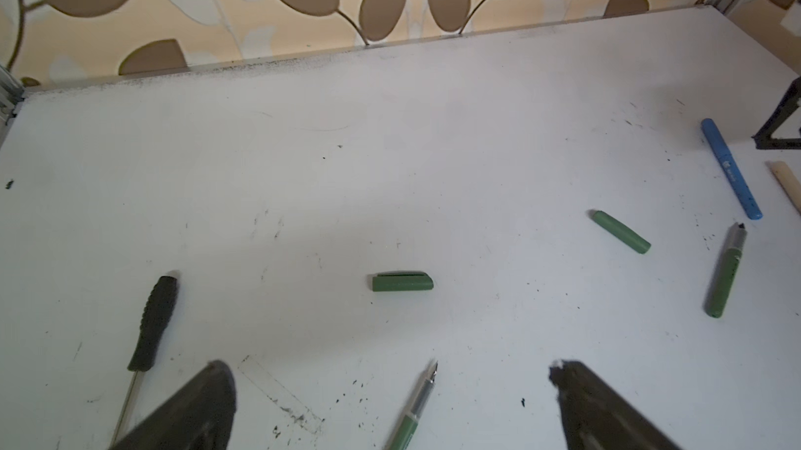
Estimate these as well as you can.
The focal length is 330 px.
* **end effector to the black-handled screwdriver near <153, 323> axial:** 0.149 meters.
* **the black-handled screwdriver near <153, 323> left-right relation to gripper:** Left.
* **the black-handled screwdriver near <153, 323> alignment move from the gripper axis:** 0.209 meters to the left, then 0.134 meters down.
